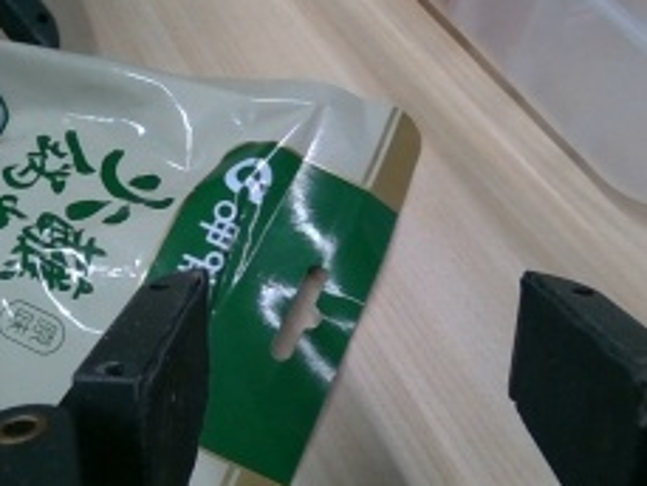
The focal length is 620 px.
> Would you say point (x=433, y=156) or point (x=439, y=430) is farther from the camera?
Point (x=433, y=156).
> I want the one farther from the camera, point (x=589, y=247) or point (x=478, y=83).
Point (x=478, y=83).
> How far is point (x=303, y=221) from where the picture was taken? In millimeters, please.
156 millimetres.
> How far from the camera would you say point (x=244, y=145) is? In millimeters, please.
163 millimetres.
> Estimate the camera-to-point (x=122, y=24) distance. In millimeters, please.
202 millimetres.
